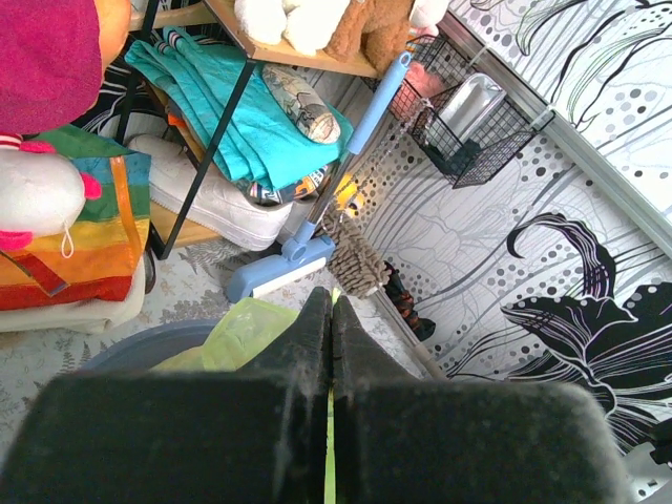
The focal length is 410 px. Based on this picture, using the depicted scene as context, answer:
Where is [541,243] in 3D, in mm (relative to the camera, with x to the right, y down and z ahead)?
(365, -27, 720)

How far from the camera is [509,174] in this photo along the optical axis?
2.417 ft

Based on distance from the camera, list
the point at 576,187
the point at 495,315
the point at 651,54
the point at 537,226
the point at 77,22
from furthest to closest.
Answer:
the point at 495,315, the point at 537,226, the point at 576,187, the point at 651,54, the point at 77,22

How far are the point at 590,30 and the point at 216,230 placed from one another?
2.176ft

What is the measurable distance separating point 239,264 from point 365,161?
0.401 metres

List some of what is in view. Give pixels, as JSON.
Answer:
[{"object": "bag", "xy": [233, 334]}]

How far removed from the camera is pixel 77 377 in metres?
0.034

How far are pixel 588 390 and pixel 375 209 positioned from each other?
55.5 centimetres

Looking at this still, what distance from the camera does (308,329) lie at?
0.104 meters

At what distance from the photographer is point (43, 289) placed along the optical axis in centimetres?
47.5

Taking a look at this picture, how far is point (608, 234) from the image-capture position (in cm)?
64.6

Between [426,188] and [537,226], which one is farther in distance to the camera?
[426,188]

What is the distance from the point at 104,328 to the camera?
1.691 feet

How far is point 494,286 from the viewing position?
0.796 m

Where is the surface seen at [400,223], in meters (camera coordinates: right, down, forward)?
(0.146, -0.079, 0.920)

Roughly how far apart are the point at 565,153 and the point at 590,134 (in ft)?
0.146

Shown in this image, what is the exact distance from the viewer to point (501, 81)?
0.686 metres
